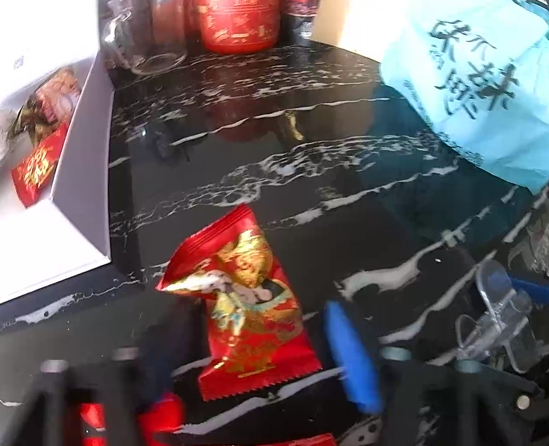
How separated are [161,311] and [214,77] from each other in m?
0.235

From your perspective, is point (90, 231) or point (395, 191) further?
point (395, 191)

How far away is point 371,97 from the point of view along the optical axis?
0.777 ft

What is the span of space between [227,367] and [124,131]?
0.205 meters

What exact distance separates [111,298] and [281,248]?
0.324 feet

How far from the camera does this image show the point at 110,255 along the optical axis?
0.436ft

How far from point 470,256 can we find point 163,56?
0.361 m

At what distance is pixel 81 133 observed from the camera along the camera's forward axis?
0.128 m

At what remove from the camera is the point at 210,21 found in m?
0.242

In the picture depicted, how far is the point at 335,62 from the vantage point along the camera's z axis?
281 mm

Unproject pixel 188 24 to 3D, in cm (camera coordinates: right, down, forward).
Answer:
(-11.7, -28.1, 28.1)

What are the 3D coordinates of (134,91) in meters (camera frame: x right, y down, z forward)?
(-0.151, -0.145, 0.235)

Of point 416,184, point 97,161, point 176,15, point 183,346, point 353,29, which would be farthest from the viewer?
point 353,29

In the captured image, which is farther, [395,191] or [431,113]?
[431,113]

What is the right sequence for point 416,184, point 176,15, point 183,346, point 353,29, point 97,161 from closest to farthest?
1. point 183,346
2. point 97,161
3. point 416,184
4. point 176,15
5. point 353,29

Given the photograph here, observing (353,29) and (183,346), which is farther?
(353,29)

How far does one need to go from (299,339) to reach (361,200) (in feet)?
0.322

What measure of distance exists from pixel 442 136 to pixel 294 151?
146 millimetres

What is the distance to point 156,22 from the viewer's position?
21.4cm

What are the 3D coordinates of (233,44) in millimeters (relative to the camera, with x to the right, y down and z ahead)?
(-47, -215, 265)

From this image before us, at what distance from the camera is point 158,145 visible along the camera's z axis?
0.185 meters

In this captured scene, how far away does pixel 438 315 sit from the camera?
12.4 cm

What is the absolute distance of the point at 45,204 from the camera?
81 millimetres
